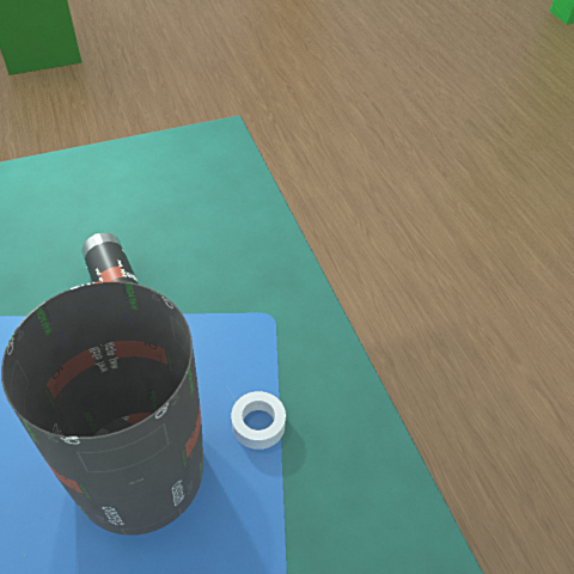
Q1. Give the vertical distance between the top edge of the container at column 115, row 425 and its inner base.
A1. 19 cm

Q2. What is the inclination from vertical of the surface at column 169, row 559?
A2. 90 degrees

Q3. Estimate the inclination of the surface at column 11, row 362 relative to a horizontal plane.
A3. 90 degrees

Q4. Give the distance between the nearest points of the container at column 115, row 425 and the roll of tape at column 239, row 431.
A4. 3 cm

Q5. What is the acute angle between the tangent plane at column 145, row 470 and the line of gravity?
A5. 1 degree

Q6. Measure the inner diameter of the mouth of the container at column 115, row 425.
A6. 13 cm

